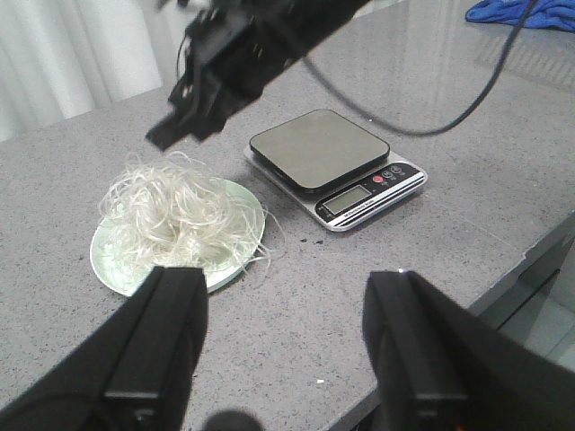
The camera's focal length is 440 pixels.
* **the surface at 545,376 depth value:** 7.0 cm
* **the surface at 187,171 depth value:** 43.4 cm
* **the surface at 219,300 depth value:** 42.2 cm
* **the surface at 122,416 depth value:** 7.3 cm
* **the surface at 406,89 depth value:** 72.3 cm
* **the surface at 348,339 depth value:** 37.9 cm
